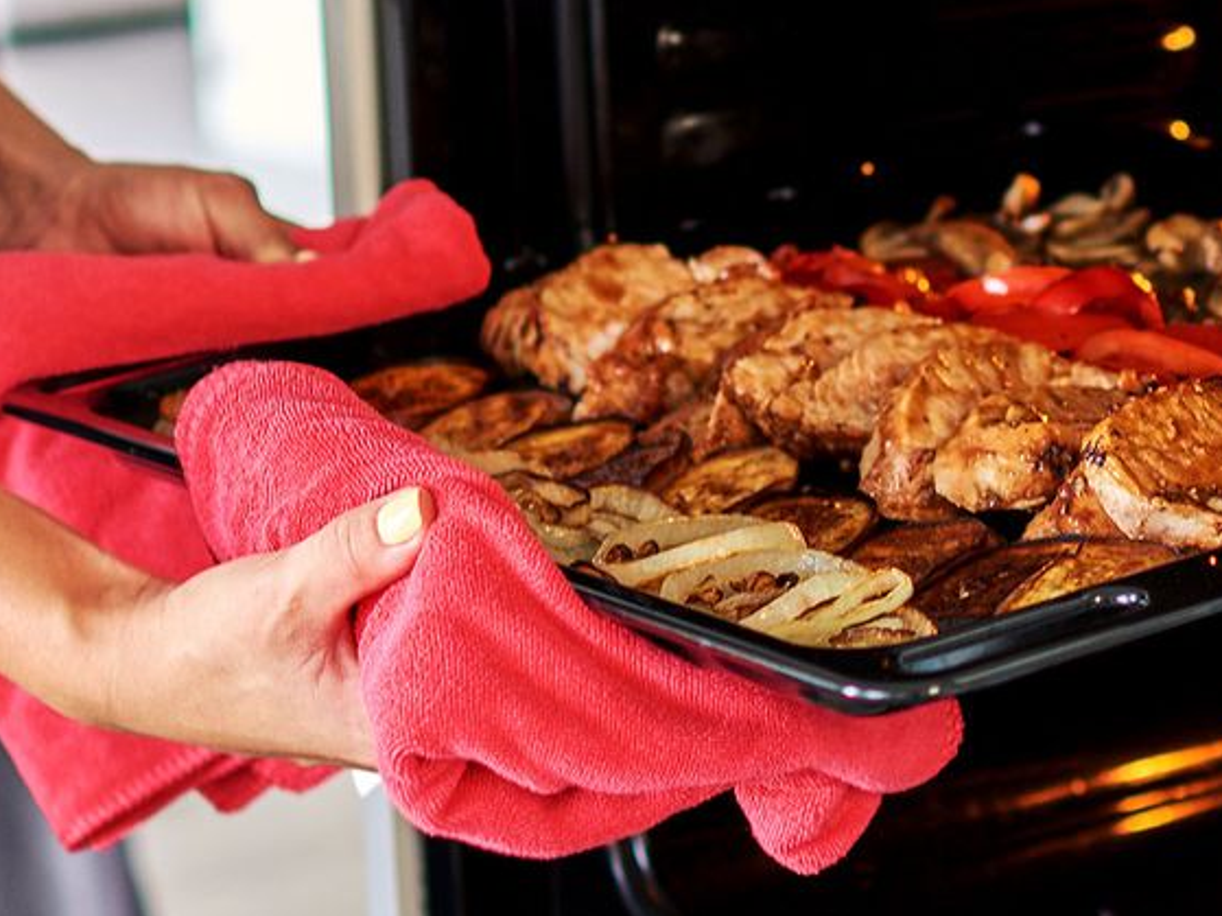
Is the browned food at (595, 307) more remote from the camera than the roasted potato slice at (984, 578)?
yep
Is point (973, 897) more remote from the camera than the red kitchen towel at (525, 652)?
yep
Is point (624, 66) more remote from the camera than point (1067, 503)?
yep
So how far away from us is the sliced onion at (689, 545) in this picture?
Somewhere near 133 centimeters.
